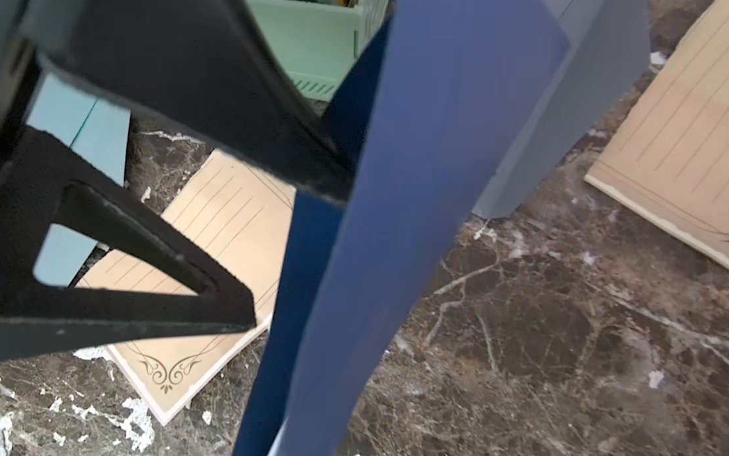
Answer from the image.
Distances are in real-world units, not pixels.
Query: How far is it from pixel (706, 51) over to pixel (49, 375)? Roughly is fine.
Result: Best guess: 53 cm.
Query: distance pixel (478, 343) and pixel (603, 29)
Roughly is fine.
Result: 24 cm
Query: depth of pixel (217, 401)
Roughly is fine.
Result: 29 cm from the camera.
Query: pixel (154, 390) vs pixel (706, 51), which is further away
Result: My answer is pixel (706, 51).
Query: How far off is pixel (603, 29) from whoever took this picture? Roughly is fine.
Result: Estimated at 39 cm.
